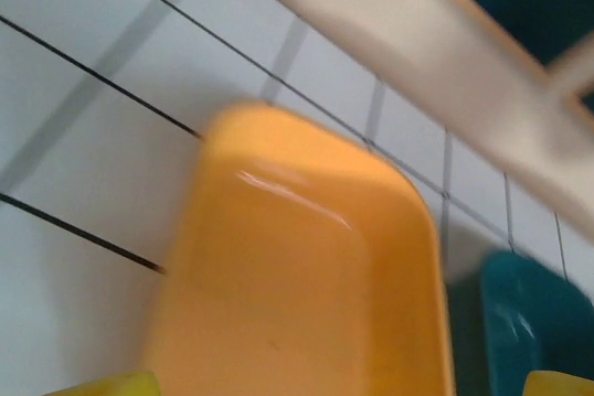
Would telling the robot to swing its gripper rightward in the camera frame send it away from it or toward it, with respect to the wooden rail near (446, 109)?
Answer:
toward it
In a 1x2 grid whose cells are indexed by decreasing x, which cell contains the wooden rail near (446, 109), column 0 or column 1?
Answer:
column 0
